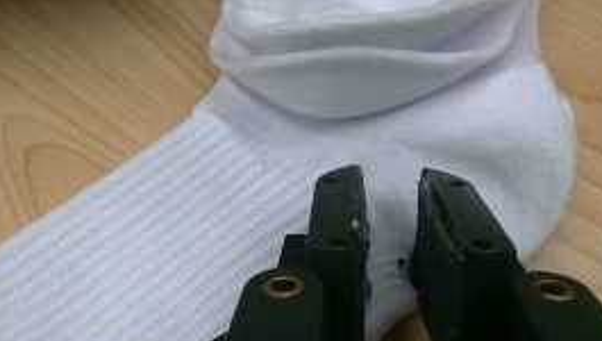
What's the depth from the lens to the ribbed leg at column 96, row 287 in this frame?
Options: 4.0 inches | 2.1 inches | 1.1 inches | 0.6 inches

4.0 inches

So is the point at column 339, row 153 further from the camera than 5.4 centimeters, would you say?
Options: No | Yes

Yes

